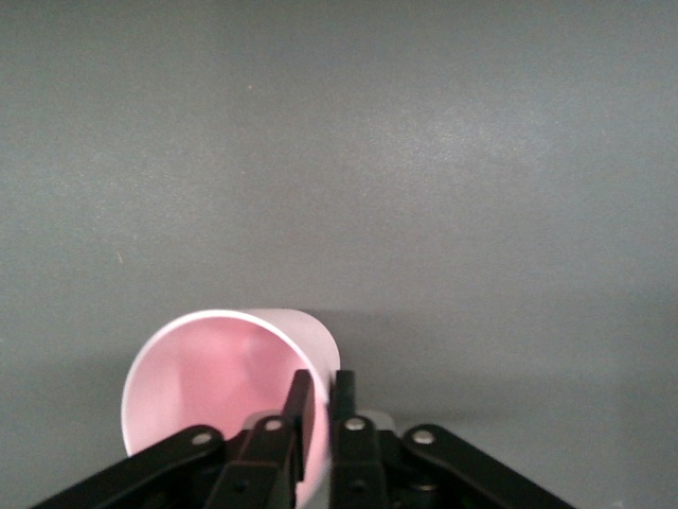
depth of the point at 350,106	22 cm
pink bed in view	nope
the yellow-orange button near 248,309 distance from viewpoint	not in the image
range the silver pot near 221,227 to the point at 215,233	not in the image
measured depth of the cup near 212,382	19 cm
